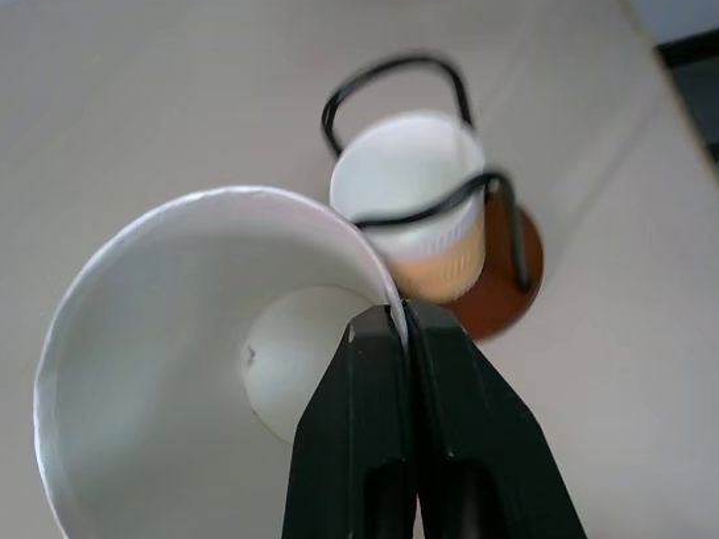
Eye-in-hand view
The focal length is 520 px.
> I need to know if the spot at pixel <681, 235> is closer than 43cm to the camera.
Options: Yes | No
Yes
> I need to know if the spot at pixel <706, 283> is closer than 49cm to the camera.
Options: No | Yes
Yes
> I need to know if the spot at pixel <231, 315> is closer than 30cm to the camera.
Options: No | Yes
Yes
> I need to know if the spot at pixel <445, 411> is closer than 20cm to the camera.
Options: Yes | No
Yes
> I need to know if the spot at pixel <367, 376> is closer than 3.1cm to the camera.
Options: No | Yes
No
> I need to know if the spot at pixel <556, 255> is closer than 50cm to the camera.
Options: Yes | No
Yes
